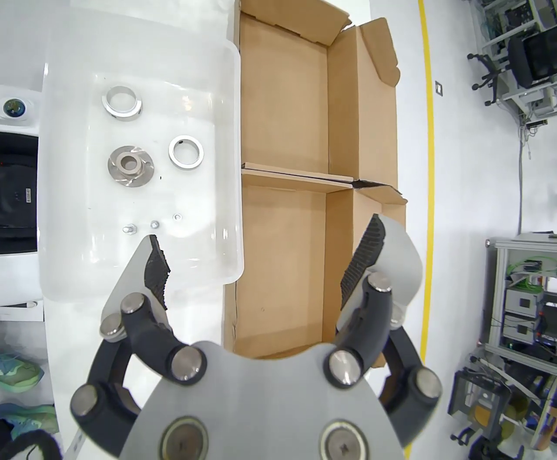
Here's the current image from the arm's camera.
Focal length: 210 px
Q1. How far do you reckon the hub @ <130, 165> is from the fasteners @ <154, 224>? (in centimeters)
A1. roughly 8.5 cm

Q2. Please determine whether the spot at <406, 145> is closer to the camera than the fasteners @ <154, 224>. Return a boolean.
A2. false

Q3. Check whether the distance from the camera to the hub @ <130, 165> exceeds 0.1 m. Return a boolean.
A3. true

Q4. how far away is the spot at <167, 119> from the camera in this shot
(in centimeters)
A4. It's roughly 31.0 cm from the lens.

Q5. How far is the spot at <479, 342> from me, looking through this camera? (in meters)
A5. About 2.104 m from the camera.

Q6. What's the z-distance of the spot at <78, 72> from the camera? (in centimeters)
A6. Looks like 26.2 cm.

